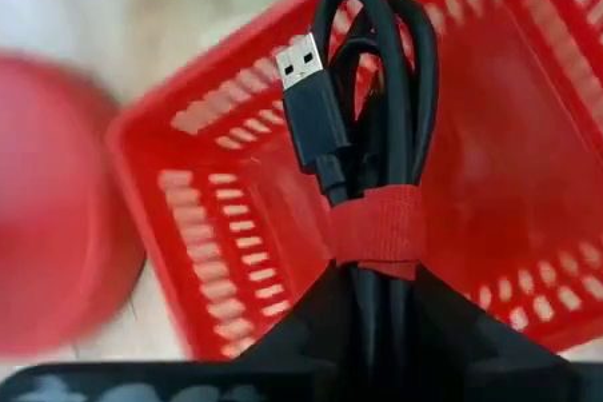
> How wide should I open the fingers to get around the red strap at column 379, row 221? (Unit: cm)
2.0 cm.
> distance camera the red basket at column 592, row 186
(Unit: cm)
15.1 cm.
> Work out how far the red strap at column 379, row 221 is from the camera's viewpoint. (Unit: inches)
3.5 in.
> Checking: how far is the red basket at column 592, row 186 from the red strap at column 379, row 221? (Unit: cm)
10.2 cm.
